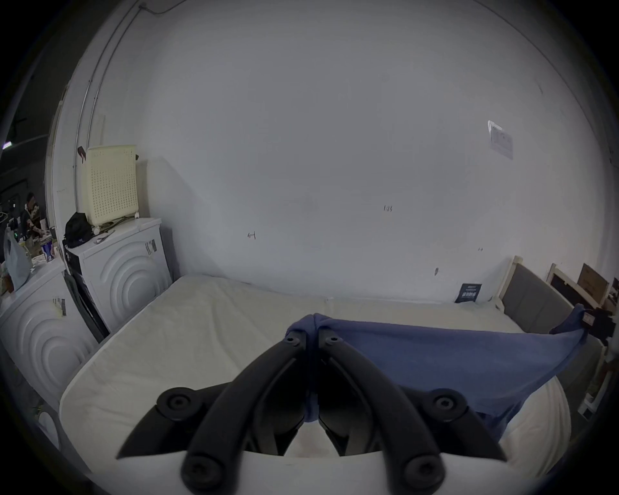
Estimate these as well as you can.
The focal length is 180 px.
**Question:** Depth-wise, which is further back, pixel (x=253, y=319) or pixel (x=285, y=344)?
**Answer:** Pixel (x=253, y=319)

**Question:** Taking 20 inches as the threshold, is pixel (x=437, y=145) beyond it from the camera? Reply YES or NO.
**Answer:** YES

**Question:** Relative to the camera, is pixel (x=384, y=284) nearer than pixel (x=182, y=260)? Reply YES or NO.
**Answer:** YES

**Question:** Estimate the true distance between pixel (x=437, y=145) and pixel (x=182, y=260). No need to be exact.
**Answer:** 64 inches

